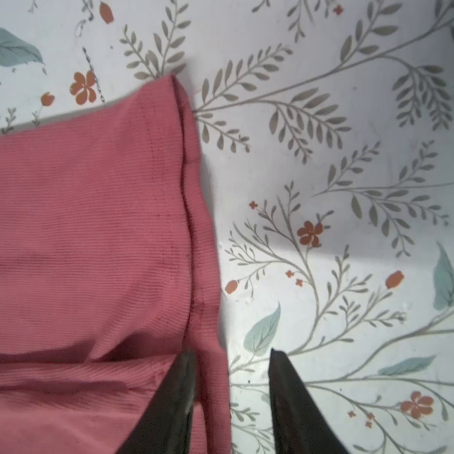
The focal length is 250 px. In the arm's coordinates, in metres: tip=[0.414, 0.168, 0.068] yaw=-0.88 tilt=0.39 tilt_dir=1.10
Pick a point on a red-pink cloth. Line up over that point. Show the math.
Red-pink cloth: at (46, 273)
Spot straight below the gripper: (243, 306)
Offset right in the picture ~ -0.121 m
Offset up in the picture ~ 0.014 m
Picture right, in the arm's axes = (cos(yaw), sin(yaw)) = (cos(-0.88), sin(-0.88)) = (0.637, -0.771)
Picture up, in the arm's axes = (-sin(yaw), cos(yaw)) = (0.771, 0.637)
Move = offset right * picture right + offset up * picture up = -0.121 * (0.637, -0.771) + 0.014 * (0.771, 0.637) = (-0.066, 0.102) m
New position = tip + move = (0.414, 0.168) + (-0.066, 0.102) = (0.348, 0.270) m
Distance to move = sqrt((-0.066)**2 + 0.102**2) = 0.121 m
Already lined up (within 0.02 m)? 0.121 >= 0.02, so no
